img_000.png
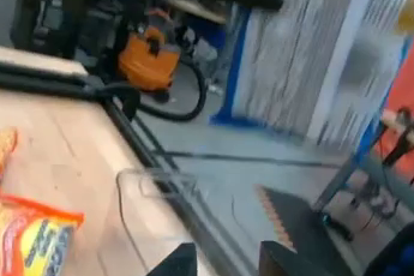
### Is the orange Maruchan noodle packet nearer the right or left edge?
Left.

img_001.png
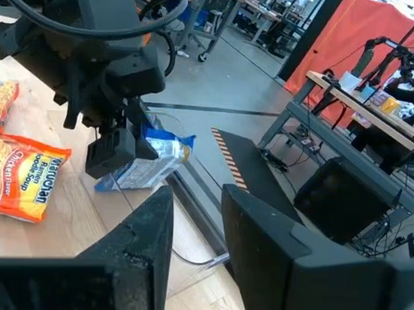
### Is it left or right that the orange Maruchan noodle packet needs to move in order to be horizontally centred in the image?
Right.

